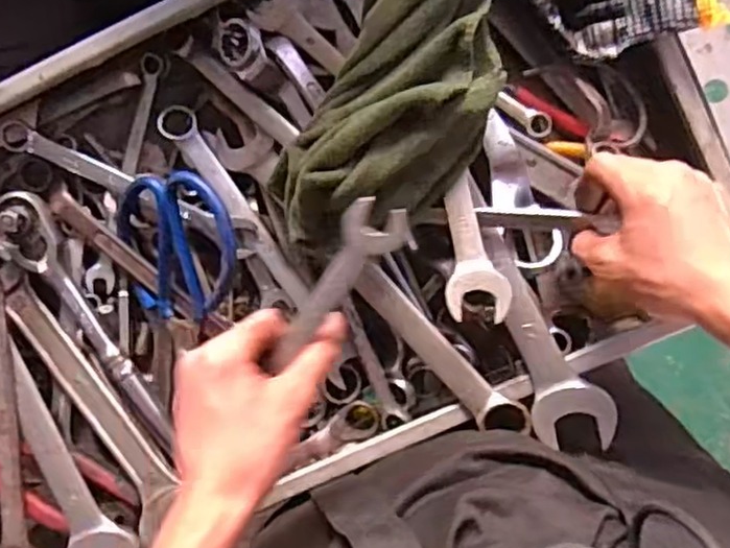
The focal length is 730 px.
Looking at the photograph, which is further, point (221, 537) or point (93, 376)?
point (93, 376)

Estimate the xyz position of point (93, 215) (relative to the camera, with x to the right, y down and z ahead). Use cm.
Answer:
(-20.5, -4.4, 54.7)

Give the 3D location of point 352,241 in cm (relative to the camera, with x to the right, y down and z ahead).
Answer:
(-0.7, -1.7, 38.6)

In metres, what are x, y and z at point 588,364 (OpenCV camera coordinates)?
(0.148, 0.061, 0.493)

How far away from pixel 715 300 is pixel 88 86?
45.0 centimetres

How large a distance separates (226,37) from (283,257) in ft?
0.52

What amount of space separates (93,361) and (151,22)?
0.800 ft

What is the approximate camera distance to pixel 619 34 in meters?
0.49

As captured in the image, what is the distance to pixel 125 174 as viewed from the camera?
0.54 metres

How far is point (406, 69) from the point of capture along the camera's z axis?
1.525 ft

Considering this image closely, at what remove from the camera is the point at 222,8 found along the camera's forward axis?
0.51 m

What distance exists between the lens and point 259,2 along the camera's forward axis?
1.666 ft

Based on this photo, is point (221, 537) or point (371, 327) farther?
point (371, 327)

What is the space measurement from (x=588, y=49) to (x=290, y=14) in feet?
0.67

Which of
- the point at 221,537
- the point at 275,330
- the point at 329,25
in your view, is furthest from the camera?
the point at 329,25

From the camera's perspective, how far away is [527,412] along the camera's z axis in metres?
0.49

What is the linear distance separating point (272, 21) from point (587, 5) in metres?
0.21

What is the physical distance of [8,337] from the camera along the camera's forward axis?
502 millimetres

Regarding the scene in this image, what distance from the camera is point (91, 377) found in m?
0.53

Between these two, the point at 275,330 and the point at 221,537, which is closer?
the point at 221,537

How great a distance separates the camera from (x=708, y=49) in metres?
0.54

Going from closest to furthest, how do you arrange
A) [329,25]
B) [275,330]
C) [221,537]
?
[221,537], [275,330], [329,25]

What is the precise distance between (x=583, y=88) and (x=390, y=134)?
14.9 centimetres
